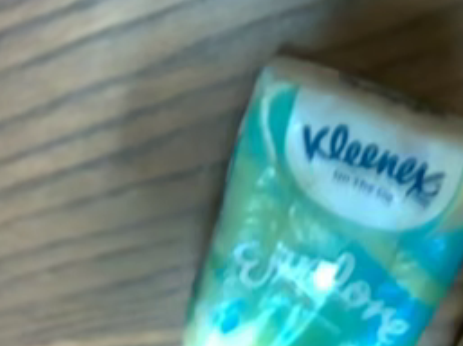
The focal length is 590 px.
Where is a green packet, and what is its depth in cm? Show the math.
Location: (357, 170)
Endpoints: (223, 201), (449, 282)
Size in pixels = sqrt((449 - 223)**2 + (282 - 201)**2) = 240 px
True size ~ 5.1 cm
Depth = focal length * true size / size in pixels = 590 * 5.1 / 240 = 12.5 cm
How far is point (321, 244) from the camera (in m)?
0.13
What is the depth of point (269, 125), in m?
0.12
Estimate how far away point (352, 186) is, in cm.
12.0
